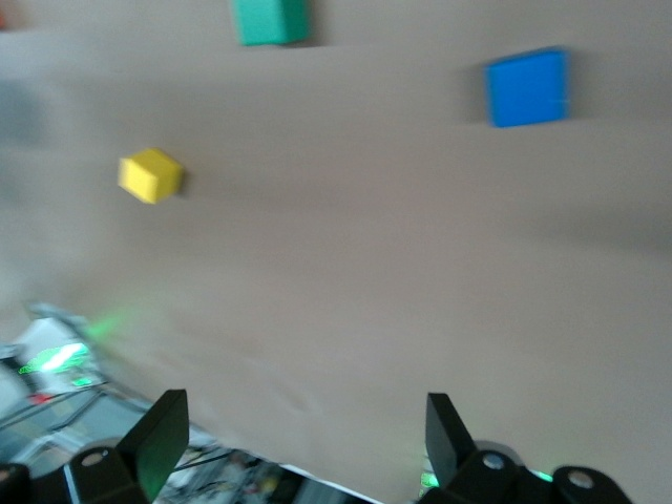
Is pulling the green cube @ (267, 21) to the right in the photo a way to move it away from the small deep-blue cube @ (526, 86)?

no

Which sits closer to the frame's right border: the green cube @ (267, 21) or the small deep-blue cube @ (526, 86)?

the small deep-blue cube

